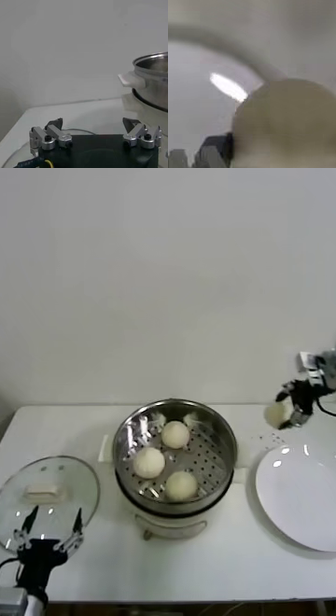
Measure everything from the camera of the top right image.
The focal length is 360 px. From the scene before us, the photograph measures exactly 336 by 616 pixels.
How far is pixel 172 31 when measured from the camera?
1.332ft

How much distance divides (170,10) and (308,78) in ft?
0.58

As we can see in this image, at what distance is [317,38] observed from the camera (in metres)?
0.43

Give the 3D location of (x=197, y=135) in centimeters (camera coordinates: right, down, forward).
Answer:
(-5.9, 5.5, 39.9)

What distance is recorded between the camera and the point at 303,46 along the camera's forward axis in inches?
16.87

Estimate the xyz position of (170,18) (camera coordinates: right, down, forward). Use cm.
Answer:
(-9.1, -7.5, 40.7)

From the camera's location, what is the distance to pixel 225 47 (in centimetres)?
41.3

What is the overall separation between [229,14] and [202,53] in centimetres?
6.5

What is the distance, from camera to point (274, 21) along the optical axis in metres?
0.42

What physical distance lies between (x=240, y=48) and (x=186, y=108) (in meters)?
0.09

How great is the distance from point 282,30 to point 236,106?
0.347 ft

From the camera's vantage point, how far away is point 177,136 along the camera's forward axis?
39.5cm

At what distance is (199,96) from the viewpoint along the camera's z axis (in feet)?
1.30

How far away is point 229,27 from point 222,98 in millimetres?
82

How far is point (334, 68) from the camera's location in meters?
0.43

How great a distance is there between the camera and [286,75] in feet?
1.39

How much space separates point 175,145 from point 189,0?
0.16 meters

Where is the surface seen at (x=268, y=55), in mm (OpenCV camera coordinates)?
(20, -34, 421)
